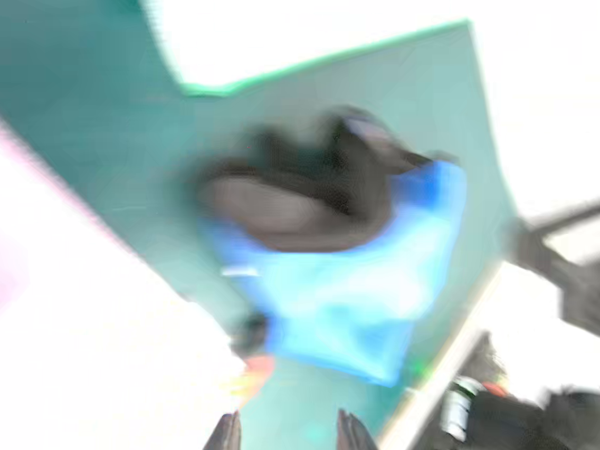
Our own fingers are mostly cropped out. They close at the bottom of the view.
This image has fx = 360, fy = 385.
Estimate how much forward motion is left before the fingertips draw level with the blue cloth at pixel (342, 304).
[a] 102 millimetres [b] 72 millimetres
a
With respect to the gripper, is the blue cloth at pixel (342, 304) located on the left or on the right?
[a] right [b] left
a
